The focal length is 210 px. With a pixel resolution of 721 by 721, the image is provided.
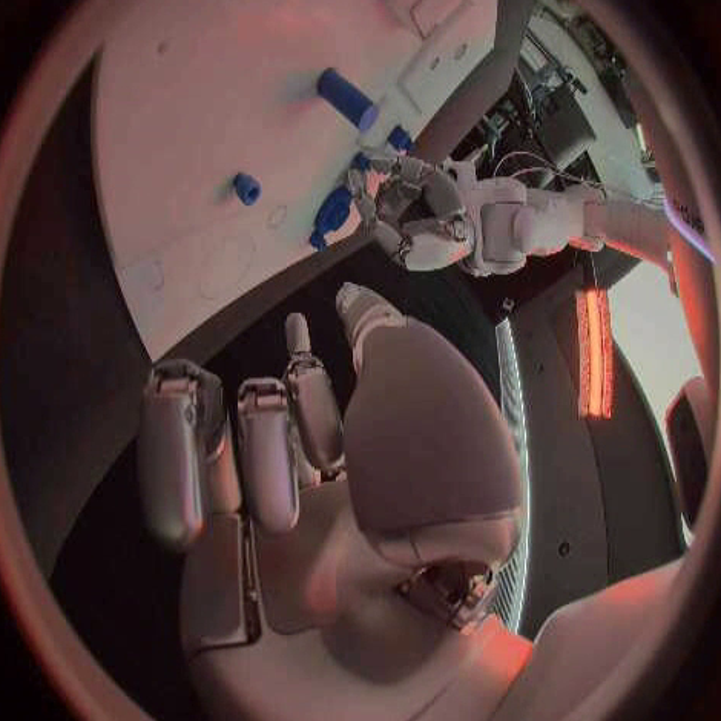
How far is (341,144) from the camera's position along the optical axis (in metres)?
0.159

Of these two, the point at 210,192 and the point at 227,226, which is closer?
the point at 210,192

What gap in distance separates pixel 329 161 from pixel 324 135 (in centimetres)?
3.4

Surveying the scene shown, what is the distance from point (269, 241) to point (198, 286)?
0.275 ft

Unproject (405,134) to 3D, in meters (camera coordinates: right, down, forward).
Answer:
(0.056, -0.218, 0.189)

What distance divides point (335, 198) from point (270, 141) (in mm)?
132

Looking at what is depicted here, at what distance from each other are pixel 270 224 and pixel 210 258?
0.217 feet

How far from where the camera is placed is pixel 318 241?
0.271m

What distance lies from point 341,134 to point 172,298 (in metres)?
0.186

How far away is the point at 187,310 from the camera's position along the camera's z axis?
0.150 m

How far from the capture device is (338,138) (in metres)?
0.148

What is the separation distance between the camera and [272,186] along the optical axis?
0.137 metres

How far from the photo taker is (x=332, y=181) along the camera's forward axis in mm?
201

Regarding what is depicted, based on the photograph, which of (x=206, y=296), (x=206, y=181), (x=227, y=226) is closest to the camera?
(x=206, y=181)

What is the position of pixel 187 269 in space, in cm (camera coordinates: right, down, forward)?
(-13.2, -5.6, 12.0)

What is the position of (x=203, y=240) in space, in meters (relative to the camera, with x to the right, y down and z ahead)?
(-0.114, -0.071, 0.115)

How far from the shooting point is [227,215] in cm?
12.0

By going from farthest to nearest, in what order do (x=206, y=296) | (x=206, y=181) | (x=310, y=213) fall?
(x=310, y=213)
(x=206, y=296)
(x=206, y=181)

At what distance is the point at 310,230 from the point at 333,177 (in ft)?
0.241

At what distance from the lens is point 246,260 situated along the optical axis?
182mm

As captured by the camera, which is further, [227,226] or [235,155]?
[227,226]

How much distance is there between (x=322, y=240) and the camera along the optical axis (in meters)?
0.274

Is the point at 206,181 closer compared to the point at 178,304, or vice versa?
the point at 206,181
